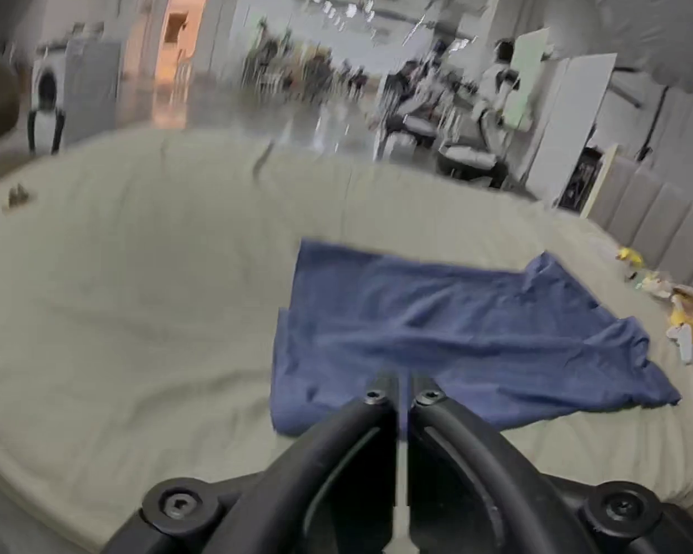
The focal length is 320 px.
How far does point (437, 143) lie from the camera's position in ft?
12.197

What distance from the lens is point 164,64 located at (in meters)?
5.199

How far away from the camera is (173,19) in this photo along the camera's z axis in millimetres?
4648

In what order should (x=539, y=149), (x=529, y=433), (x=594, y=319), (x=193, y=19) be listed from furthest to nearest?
(x=193, y=19) > (x=539, y=149) > (x=594, y=319) > (x=529, y=433)

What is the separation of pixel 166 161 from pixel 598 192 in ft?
5.253

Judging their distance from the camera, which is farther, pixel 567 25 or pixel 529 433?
pixel 567 25

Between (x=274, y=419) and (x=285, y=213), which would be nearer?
(x=274, y=419)

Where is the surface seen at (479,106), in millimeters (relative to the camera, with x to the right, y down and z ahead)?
(1241, -1631, 2542)

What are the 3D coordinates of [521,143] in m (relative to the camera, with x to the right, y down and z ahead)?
(2.273, -1.738, 3.450)

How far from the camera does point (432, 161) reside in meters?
3.268

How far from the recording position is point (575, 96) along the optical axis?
227.5 centimetres

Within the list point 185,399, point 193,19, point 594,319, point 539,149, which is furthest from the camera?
point 193,19

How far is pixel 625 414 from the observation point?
1.045 feet

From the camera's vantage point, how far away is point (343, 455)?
7.2 cm

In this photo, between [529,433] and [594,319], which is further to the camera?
[594,319]

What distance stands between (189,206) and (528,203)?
1187 millimetres

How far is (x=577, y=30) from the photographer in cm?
372.3

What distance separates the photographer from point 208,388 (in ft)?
0.923

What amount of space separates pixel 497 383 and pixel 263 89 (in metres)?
5.820

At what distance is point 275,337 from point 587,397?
0.427 m

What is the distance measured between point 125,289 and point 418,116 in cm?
430.4

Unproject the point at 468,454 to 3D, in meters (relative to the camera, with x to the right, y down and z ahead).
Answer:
(0.027, 0.044, 0.065)

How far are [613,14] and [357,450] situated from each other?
5.481 feet
